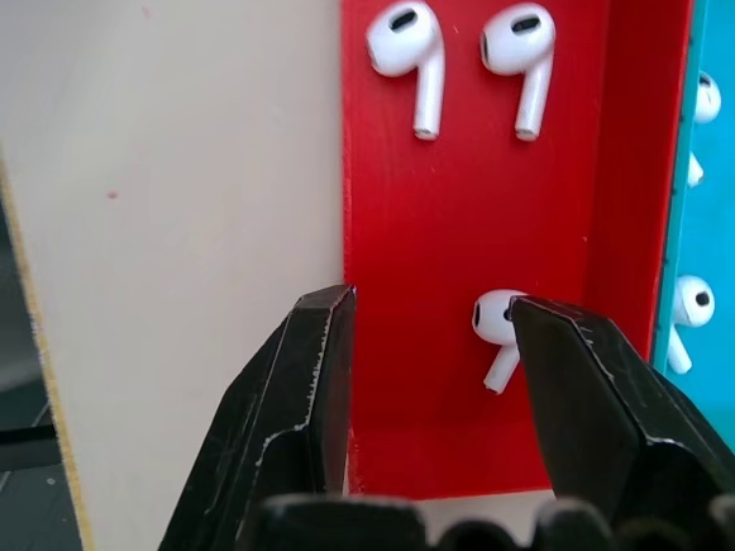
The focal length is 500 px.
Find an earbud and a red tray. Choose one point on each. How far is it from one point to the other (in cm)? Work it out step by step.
Earbud: pixel (519, 37), depth ~ 11.8 cm
Red tray: pixel (476, 210), depth ~ 13.7 cm
Offset across the image ~ 4.0 cm
Depth offset = 13.7 - 11.8 = 1.9 cm
Straight-line distance = sqrt(offset across the image**2 + depth offset**2) = sqrt(4.0**2 + 1.9**2) = 4.4 cm
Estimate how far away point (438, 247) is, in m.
0.137
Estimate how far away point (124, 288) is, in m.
0.131
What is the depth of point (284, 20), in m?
0.123
